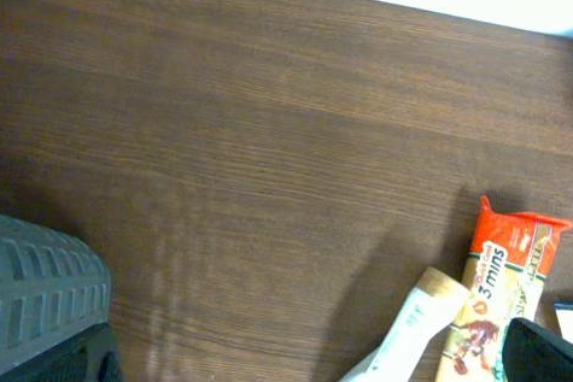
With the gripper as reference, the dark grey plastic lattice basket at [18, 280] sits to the left.
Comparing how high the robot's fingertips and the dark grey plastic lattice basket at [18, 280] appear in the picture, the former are lower.
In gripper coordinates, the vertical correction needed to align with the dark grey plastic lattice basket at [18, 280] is 75 millimetres down.
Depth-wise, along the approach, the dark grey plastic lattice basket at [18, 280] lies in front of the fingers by 122 millimetres.
